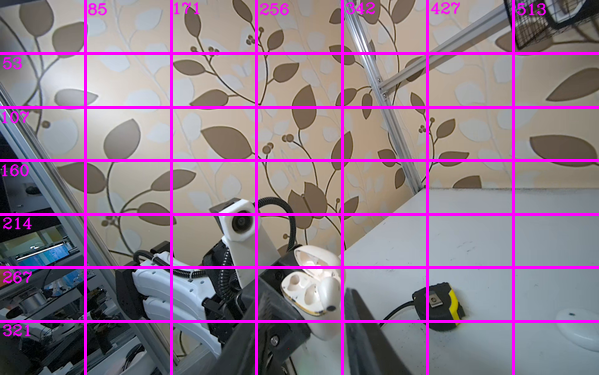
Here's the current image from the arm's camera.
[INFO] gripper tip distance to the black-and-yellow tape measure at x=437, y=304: 37.3 centimeters
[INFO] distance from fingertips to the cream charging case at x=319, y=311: 5.1 centimeters
